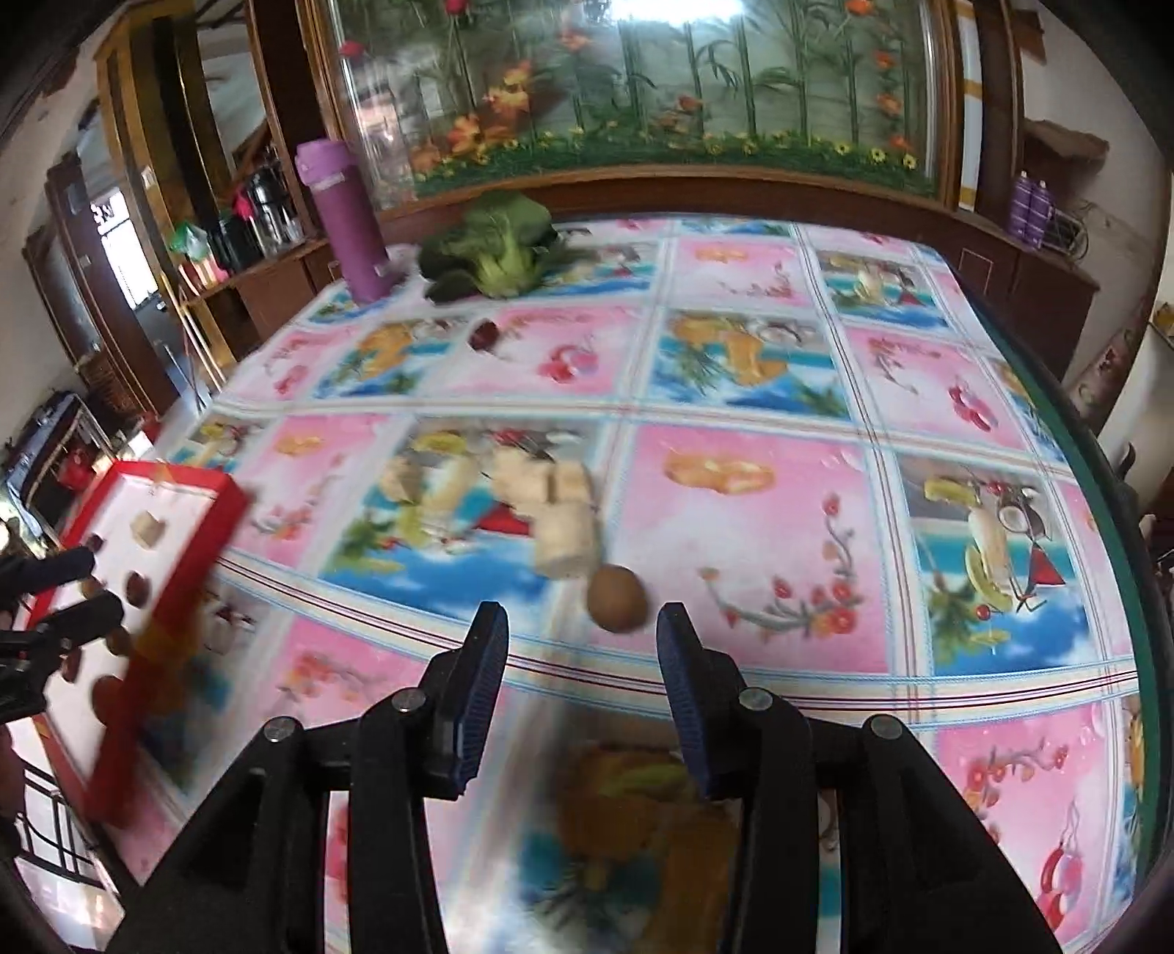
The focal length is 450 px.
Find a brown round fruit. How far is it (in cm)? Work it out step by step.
Location: (618, 596)
Edges: (618, 566), (618, 634)
Size in the image = 634 − 566 = 68 px
Real size ≈ 2.5 cm
Depth = focal length × real size ÷ size in the image = 450 × 2.5 ÷ 68 = 16.5 cm
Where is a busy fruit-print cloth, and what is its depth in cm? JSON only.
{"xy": [735, 470], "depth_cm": 21.2}
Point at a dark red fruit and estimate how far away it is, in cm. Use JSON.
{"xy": [485, 332], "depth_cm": 32.0}
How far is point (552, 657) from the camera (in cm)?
16.5
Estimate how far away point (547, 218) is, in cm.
35.7
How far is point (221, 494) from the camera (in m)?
0.23
